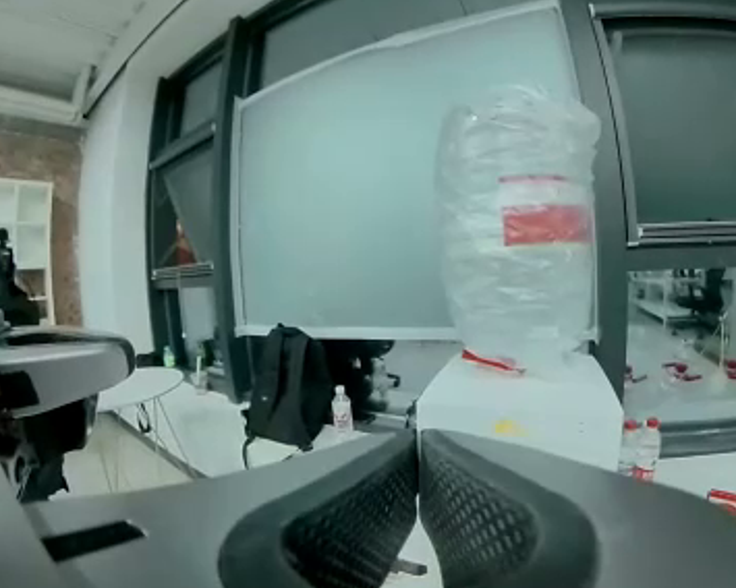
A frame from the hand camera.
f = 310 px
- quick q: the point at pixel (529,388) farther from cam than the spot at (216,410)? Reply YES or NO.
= NO
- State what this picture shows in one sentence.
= It shows a gripper's view of an indoor room with a plastic-wrapped object on a white stand, a black backpack and some bottles near the windows.
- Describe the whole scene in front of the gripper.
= Two dark gripper fingers with textured pads point into a bright room with dark-framed windows and a pale board or screen. A large object wrapped in clear plastic with red markings sits on a white box-like stand. A black backpack, several plastic bottles and a round white table are also in view.
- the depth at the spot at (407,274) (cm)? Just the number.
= 136.1
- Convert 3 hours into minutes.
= 3 hours is 180 minutes.
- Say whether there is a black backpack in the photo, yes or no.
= Yes, there is a black backpack in the photo.
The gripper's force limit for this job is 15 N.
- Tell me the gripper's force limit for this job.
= The gripper's force limit is 15 N.
